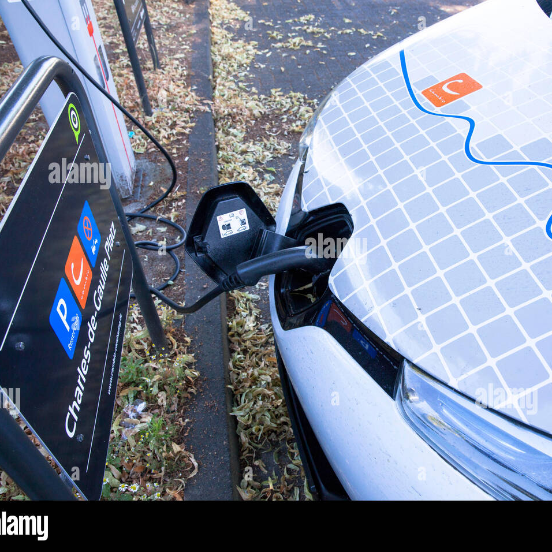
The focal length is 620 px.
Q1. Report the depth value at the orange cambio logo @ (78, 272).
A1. approximately 90.3 cm

